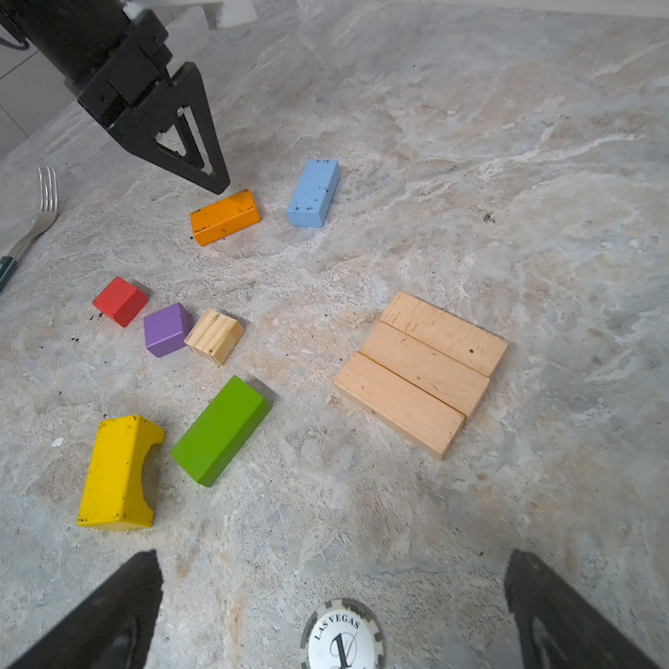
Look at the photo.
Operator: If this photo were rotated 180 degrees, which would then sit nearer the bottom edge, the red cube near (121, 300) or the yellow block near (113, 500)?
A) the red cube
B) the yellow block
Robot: A) the red cube
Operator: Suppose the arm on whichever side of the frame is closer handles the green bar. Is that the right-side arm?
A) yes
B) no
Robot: B) no
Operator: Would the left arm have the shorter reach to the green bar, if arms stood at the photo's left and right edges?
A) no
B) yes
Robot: B) yes
